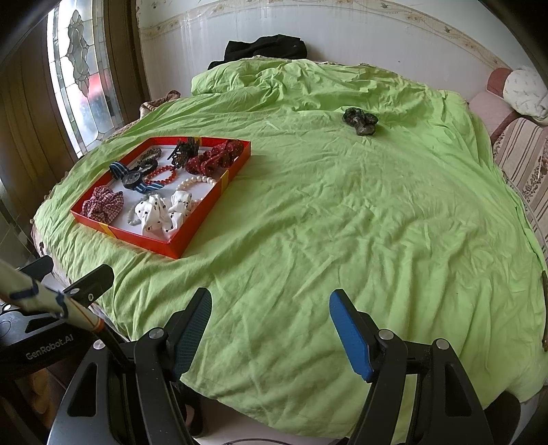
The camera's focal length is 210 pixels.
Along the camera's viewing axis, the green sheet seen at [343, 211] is 282 millimeters out.
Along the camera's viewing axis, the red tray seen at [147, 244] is 219 millimeters out.
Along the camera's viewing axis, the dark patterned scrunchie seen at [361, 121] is 447 millimeters out.
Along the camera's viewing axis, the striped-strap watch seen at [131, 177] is 313 millimeters out.
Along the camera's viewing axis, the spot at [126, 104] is 832 millimeters out.
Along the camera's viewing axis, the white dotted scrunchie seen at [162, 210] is 228 millimeters out.
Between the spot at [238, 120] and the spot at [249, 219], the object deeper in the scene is the spot at [238, 120].
